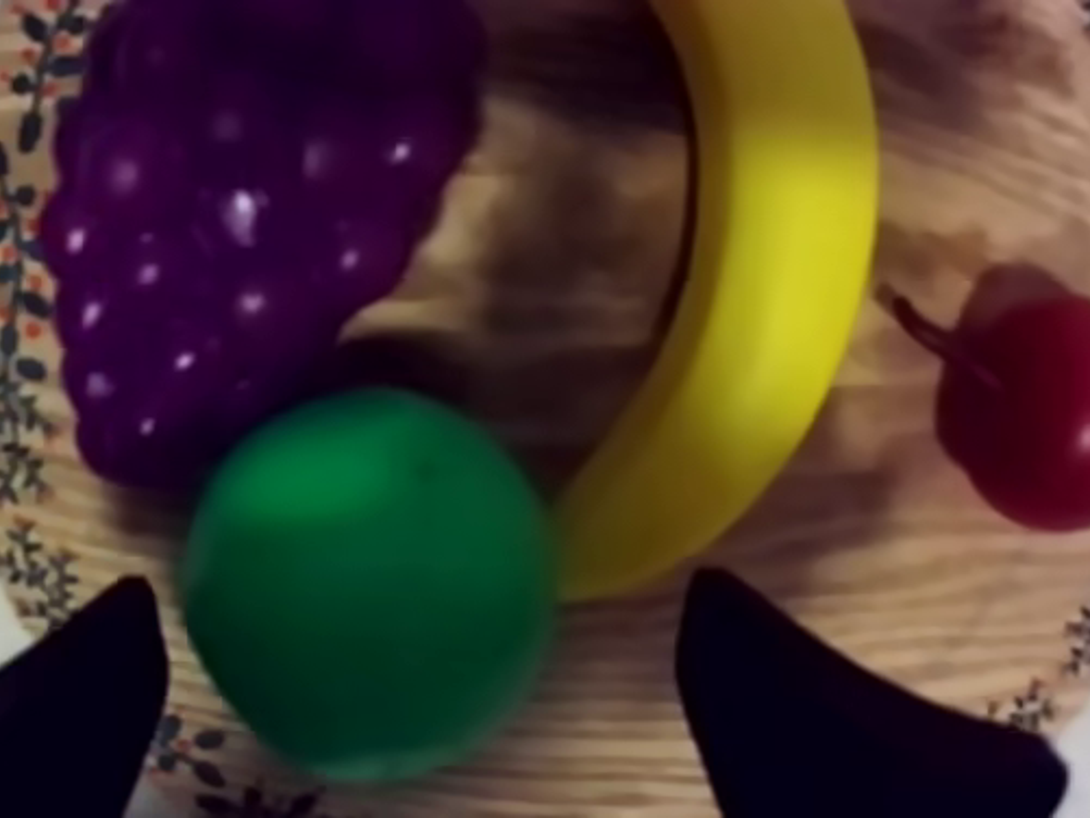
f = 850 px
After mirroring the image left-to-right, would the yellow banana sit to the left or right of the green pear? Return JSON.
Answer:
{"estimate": "left"}
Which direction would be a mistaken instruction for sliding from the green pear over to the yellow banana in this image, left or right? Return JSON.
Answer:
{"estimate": "left"}
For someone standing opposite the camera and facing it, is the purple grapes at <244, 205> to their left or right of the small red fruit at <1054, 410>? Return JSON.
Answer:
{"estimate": "right"}
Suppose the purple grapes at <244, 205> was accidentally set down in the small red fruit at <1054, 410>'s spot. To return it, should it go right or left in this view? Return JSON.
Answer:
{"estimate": "left"}
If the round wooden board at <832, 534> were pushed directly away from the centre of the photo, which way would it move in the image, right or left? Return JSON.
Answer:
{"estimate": "right"}
